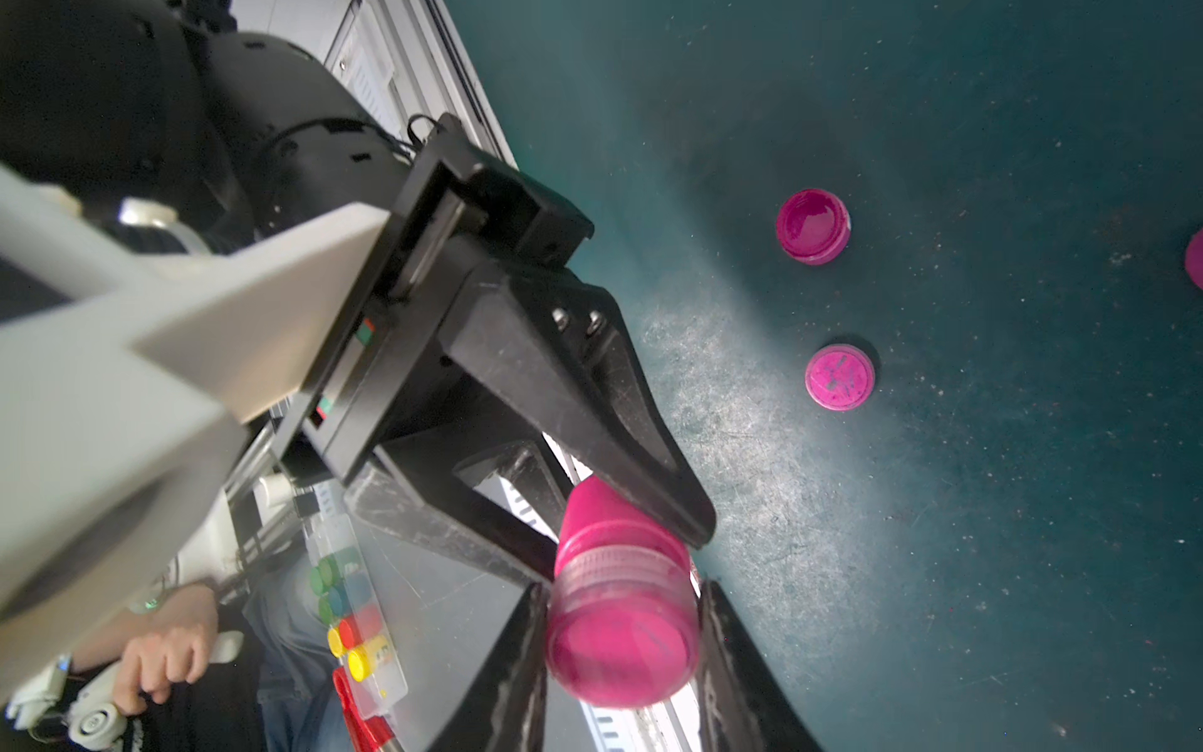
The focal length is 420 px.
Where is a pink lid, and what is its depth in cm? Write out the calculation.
Pixel: (812, 217)
Endpoints: (780, 209), (846, 243)
Span in pixels = sqrt((846 - 780)^2 + (243 - 209)^2) = 74 px
Real span ≈ 3.5 cm
Depth = focal length * real span / span in pixels = 420 * 3.5 / 74 = 19.9 cm
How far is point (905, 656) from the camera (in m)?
0.225
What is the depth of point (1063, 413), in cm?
18.7
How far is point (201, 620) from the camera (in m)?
0.612
